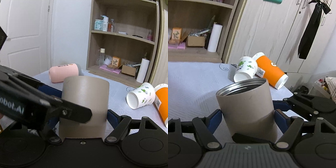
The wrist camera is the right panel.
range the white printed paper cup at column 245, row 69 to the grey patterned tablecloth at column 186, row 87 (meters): 0.168
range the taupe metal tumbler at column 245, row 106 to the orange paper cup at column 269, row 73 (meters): 0.293
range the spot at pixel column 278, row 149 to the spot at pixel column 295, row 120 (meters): 0.043
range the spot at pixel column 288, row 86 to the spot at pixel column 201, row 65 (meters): 1.029
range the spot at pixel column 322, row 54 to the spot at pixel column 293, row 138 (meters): 1.478
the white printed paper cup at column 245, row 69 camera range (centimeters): 32.9
